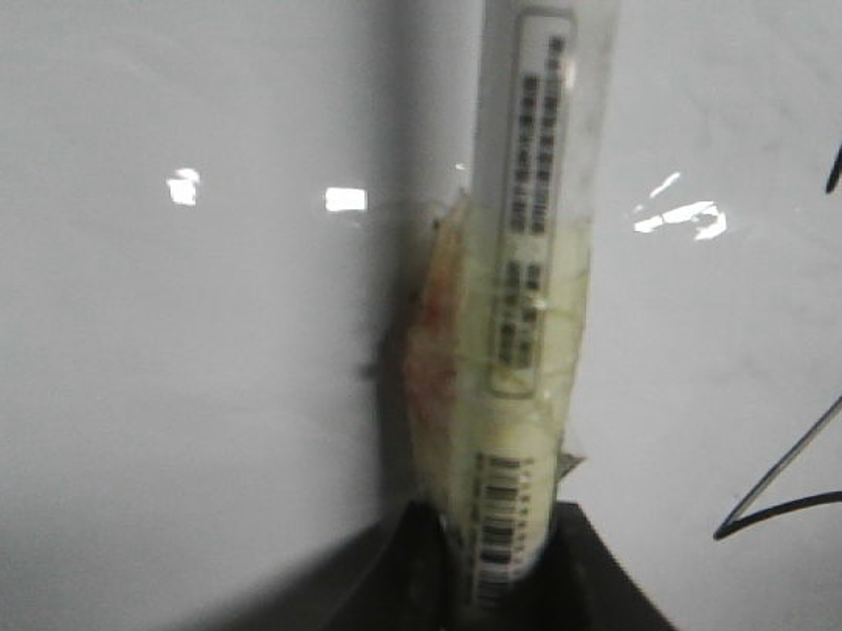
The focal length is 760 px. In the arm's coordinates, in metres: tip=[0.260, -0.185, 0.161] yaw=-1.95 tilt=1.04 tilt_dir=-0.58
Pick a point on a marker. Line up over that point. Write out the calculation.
Marker: at (518, 389)
Going straight down, the gripper lands at: (492, 558)
Error right in the picture ~ -0.012 m (measured in the arm's xy plane; from this camera angle, the point appears right of the landing spot)
Error up in the picture ~ 0.005 m
Picture right, in the arm's axes = (cos(yaw), sin(yaw)) = (cos(-1.95), sin(-1.95)) = (-0.370, -0.929)
Picture up, in the arm's axes = (-sin(yaw), cos(yaw)) = (0.929, -0.370)
Move = error right * picture right + error up * picture up = -0.012 * (-0.370, -0.929) + 0.005 * (0.929, -0.370) = (0.009, 0.009) m
Goal = tip + move = (0.260, -0.185) + (0.009, 0.009) = (0.269, -0.176) m
Length of the move = sqrt(0.009**2 + 0.009**2) = 0.013 m
Lined up before moving (within 0.02 m)? 0.013 < 0.02, so yes
